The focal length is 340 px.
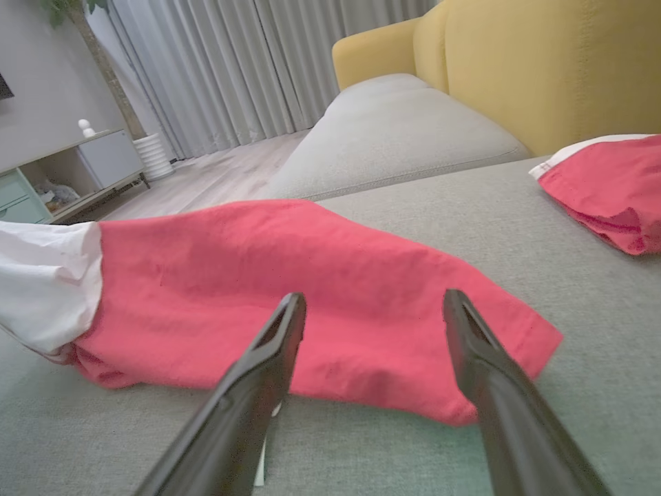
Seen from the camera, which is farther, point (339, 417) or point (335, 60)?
point (335, 60)

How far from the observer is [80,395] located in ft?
0.839

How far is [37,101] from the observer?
8.567ft

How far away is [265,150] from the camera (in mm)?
3222

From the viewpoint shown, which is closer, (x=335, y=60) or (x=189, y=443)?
(x=189, y=443)

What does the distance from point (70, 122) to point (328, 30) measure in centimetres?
228.9

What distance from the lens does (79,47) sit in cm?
309.4

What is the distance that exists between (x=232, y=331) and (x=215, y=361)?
0.068 ft

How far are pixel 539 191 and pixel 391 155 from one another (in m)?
0.381

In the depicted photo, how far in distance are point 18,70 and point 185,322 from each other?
3294mm

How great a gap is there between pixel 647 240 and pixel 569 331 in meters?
0.084

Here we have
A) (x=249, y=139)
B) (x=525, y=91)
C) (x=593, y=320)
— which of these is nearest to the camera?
(x=593, y=320)

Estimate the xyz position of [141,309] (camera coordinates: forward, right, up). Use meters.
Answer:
(0.248, -0.131, -0.043)

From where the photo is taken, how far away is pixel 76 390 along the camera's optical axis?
0.856 ft

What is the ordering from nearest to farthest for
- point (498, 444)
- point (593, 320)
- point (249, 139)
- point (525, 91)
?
point (498, 444)
point (593, 320)
point (525, 91)
point (249, 139)

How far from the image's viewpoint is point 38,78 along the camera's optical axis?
2.664 metres

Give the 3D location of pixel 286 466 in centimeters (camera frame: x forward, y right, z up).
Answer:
(16.6, -2.2, -11.1)

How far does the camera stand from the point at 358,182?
2.094ft

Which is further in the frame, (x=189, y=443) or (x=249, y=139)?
(x=249, y=139)

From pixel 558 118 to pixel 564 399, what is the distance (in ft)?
1.818

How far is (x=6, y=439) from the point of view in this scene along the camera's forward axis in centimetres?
24.3

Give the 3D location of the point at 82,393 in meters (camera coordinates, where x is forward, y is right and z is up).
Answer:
(0.256, -0.181, -0.106)

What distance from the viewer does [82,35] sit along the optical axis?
113.52 inches
